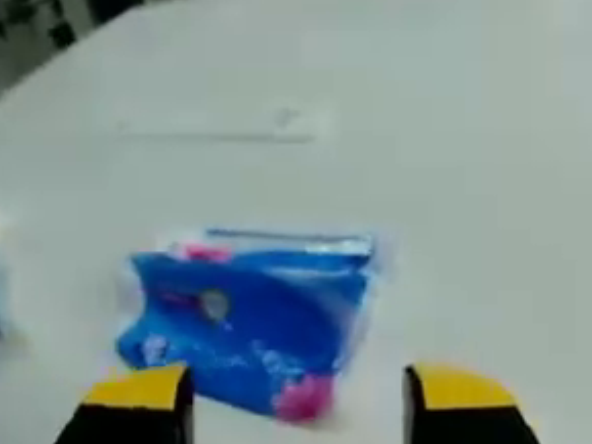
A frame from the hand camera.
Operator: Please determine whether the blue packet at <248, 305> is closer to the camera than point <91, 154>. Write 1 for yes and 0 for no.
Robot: 1
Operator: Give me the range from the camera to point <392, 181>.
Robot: The distance between the lens and point <392, 181> is 0.290 metres.
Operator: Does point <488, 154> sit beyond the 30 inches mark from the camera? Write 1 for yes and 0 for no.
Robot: 0
